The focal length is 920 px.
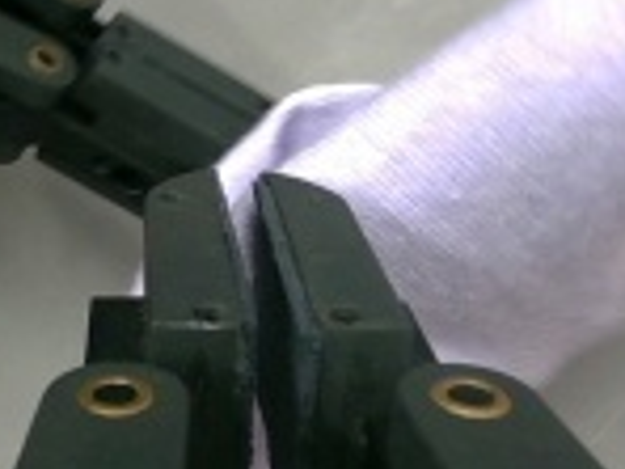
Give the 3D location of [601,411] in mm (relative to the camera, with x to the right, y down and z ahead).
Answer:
(43, 27, 152)

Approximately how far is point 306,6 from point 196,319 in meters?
0.14

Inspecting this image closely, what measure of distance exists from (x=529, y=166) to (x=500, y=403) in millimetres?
48

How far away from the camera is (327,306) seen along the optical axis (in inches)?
3.00

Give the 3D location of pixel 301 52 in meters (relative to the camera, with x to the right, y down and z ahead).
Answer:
(-0.003, -0.038, 0.192)

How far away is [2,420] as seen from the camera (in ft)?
0.51

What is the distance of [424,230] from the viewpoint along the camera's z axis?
0.351ft

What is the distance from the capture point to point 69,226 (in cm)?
17.5

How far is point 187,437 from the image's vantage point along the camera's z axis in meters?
0.06

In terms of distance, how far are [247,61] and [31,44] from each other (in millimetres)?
70

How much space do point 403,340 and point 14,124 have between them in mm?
78

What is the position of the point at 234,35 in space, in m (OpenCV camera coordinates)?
(-0.017, -0.043, 0.196)

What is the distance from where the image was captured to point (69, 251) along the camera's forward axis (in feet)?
0.57

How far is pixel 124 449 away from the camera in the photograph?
61 mm

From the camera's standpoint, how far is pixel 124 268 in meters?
0.17

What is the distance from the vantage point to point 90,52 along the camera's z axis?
0.453 feet
